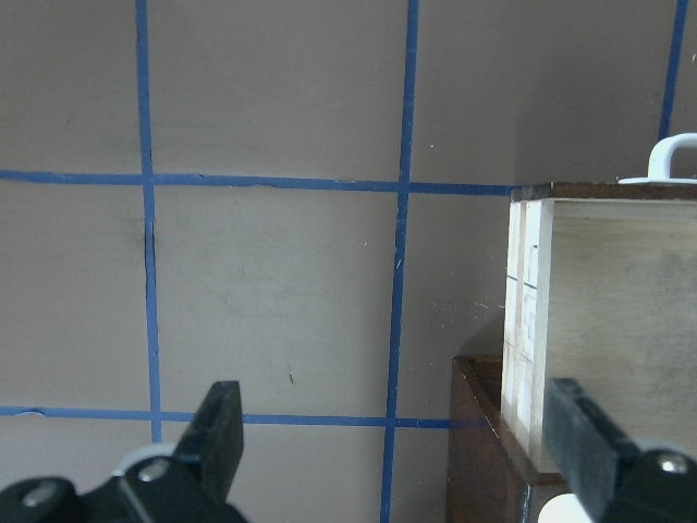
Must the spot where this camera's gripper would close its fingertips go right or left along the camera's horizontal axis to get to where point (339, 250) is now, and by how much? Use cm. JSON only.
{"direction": "left", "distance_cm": 2.9}

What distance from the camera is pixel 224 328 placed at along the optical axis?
0.499 m

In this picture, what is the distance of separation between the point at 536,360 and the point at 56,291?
1.442ft

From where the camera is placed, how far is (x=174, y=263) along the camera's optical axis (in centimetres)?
48.7

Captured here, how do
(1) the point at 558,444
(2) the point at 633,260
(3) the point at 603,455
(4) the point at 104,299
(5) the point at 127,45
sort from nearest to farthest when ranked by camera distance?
(3) the point at 603,455 < (1) the point at 558,444 < (2) the point at 633,260 < (5) the point at 127,45 < (4) the point at 104,299

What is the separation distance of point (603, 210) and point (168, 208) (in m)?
0.369

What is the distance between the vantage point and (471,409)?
0.433m

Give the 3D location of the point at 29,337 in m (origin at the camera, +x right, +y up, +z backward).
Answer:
(-0.322, -0.075, -0.499)

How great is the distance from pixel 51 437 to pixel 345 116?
1.436ft

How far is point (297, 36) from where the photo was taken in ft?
1.482

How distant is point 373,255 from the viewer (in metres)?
0.488

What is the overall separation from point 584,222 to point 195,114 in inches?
13.47

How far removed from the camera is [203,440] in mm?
112

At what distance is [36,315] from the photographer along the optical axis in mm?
495

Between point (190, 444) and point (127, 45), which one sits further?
point (127, 45)

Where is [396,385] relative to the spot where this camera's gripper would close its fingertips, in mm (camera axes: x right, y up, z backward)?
(28, -86, -352)

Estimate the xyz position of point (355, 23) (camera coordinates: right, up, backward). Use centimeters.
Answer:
(-0.2, 21.0, -45.0)

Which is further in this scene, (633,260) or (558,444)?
(633,260)

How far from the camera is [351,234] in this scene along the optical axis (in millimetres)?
484

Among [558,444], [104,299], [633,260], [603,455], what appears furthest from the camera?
[104,299]

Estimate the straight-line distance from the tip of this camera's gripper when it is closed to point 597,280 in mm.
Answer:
271

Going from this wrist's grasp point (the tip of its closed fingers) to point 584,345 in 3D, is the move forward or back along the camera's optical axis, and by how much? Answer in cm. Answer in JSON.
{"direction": "forward", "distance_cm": 21.8}

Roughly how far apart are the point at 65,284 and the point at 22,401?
0.437ft

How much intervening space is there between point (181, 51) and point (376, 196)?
217 millimetres

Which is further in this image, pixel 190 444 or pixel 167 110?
pixel 167 110

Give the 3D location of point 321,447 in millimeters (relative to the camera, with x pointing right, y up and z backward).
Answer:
(-36, -191, -521)

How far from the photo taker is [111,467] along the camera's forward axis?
1.721ft
